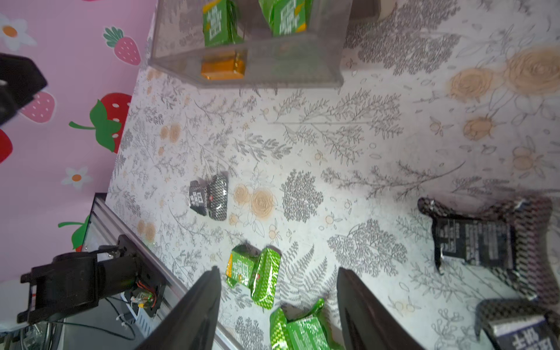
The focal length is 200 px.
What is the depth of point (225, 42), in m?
0.206
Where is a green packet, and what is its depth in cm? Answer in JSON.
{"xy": [218, 11], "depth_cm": 20.5}
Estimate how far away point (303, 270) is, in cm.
23.9
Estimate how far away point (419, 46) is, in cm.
20.4
